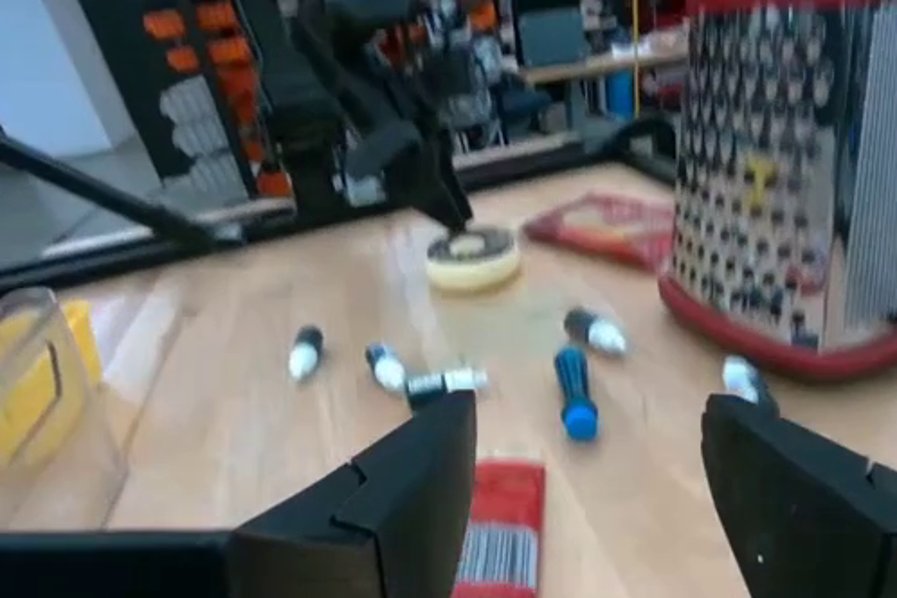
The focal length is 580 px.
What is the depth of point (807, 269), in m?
0.29
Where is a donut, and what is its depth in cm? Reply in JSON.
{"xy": [474, 256], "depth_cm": 47.3}
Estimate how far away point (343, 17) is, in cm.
39.4
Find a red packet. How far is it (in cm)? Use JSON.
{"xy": [498, 573], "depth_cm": 22.7}
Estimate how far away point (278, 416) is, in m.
0.36
